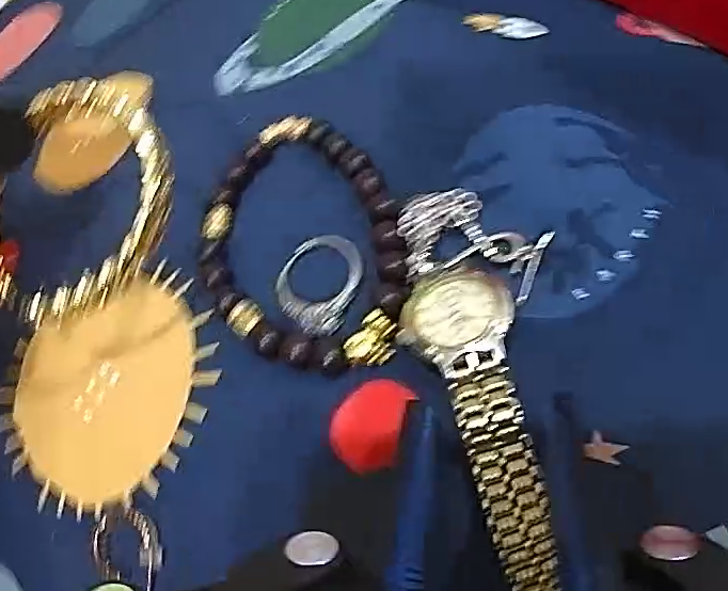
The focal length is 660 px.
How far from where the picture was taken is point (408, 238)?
0.491ft

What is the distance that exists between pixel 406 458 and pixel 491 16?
0.131 metres

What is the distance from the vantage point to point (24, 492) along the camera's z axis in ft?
0.511

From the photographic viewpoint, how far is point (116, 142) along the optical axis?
0.203m

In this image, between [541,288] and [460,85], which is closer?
[541,288]

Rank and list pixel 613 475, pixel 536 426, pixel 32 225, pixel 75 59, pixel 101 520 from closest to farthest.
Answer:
pixel 613 475
pixel 536 426
pixel 101 520
pixel 32 225
pixel 75 59

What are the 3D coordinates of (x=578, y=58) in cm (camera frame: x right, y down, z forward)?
(5.5, -6.2, 15.9)

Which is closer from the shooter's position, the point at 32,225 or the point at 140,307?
the point at 140,307

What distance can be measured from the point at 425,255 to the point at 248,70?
9.4 centimetres

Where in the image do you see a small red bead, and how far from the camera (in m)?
(372, 424), 0.137 m

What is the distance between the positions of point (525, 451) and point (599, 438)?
0.014m

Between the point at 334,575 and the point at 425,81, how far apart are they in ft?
0.436

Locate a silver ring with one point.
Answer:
(323, 280)

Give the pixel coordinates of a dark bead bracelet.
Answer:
(270,205)

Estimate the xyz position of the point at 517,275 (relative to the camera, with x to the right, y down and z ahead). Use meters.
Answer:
(0.033, -0.004, 0.139)

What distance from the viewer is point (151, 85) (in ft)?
0.690

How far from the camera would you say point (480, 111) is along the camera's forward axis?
161mm

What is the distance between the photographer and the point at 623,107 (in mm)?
149

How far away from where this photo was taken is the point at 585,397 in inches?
4.88

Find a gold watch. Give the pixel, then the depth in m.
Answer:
(473, 322), 0.132 m

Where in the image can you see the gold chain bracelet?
(154,194)

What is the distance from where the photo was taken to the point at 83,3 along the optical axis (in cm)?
25.8
